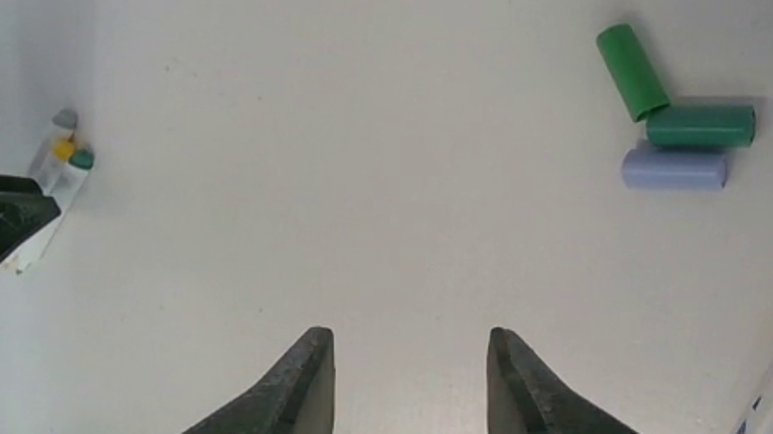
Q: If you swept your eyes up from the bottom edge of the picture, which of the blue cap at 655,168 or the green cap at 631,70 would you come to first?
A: the blue cap
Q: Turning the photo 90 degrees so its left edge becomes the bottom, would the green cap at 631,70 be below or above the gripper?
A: above
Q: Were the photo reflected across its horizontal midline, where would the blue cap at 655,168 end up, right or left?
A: right
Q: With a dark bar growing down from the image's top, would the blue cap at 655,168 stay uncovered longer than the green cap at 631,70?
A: yes
